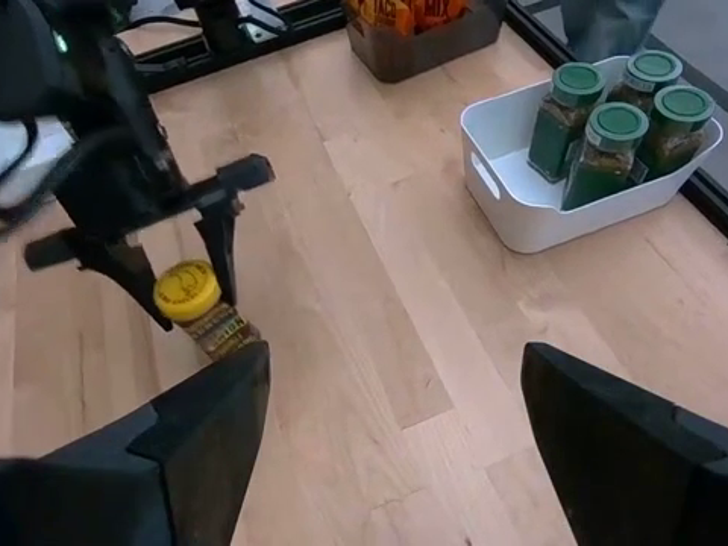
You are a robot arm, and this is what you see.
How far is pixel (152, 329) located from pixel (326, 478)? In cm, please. ~22.6 centimeters
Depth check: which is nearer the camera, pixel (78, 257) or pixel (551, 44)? pixel (78, 257)
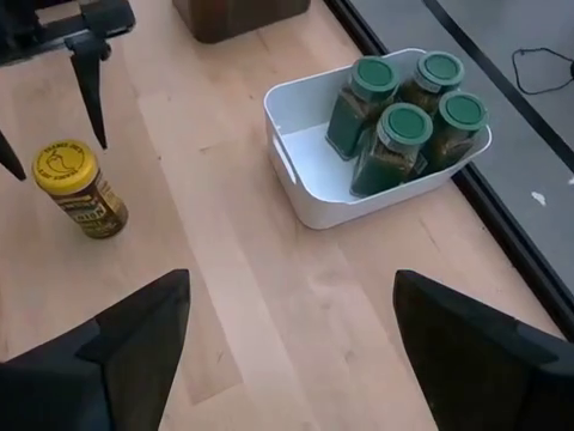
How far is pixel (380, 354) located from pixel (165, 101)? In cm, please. ~37.2 centimeters
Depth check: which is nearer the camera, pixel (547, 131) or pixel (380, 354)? pixel (380, 354)
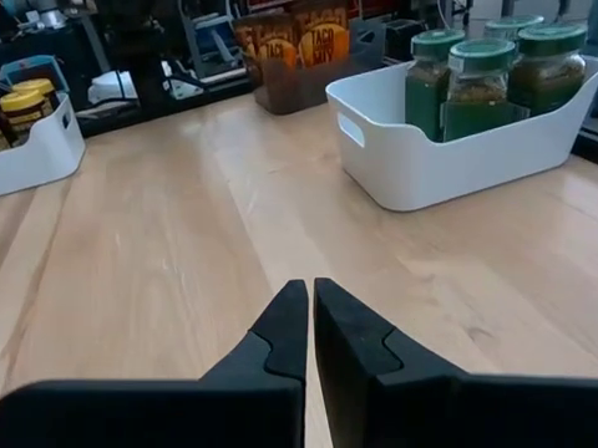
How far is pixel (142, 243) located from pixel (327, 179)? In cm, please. ~19.0 centimeters
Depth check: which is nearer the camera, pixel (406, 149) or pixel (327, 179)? pixel (406, 149)
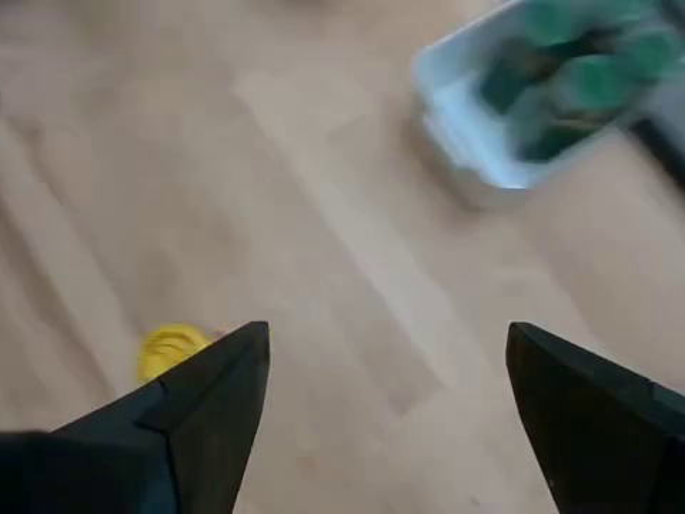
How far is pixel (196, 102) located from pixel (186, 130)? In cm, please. ~3.1 centimeters
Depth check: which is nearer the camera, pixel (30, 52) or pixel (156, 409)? pixel (156, 409)
